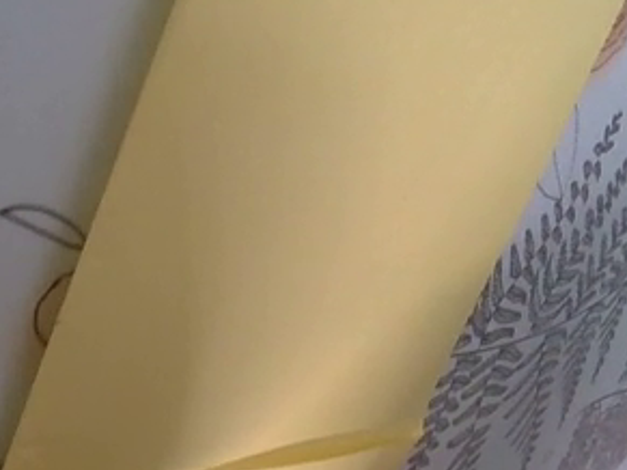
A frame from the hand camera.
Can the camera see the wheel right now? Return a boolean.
false

Locate any sheet with one point. Answer 'None' if you can't see it.
column 401, row 130

